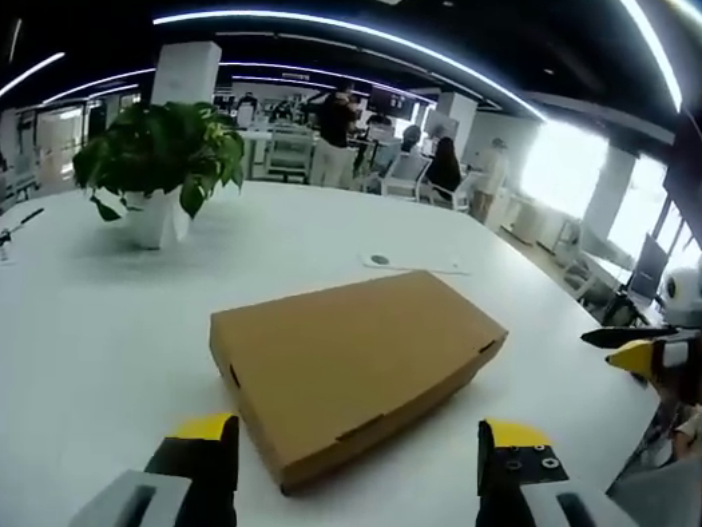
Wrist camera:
Q: Tell me how far into the scene the spot at x=538, y=92 sits, measured from the camera. Use centimetres. A rough figure will do. Just the number.
A: 321
Q: Tell me how far into the scene the spot at x=510, y=153 sits, measured from the camera. Use centimetres. A rough figure will do. Just the number.
A: 438
Q: Tell me how far into the scene the spot at x=240, y=203 sits, measured from the camera. Use centimetres. A rough figure will do. Just the number.
A: 75
Q: Tell me how far into the scene the spot at x=363, y=419 sits, measured from the camera. Use centimetres. A rough figure will do. Just the number.
A: 17
Q: Tell me how far into the scene the spot at x=195, y=317 sits, measured from the camera. Use centimetres. A rough figure will do. Just the number.
A: 34
Q: Tell me how far into the scene the spot at x=416, y=174 sits, measured from the camera. Use centimetres. A rough figure will do. Just the number.
A: 259
Q: The spot at x=155, y=224 is how far from the camera? Use centimetres. A rough figure will do. Just the number.
A: 43
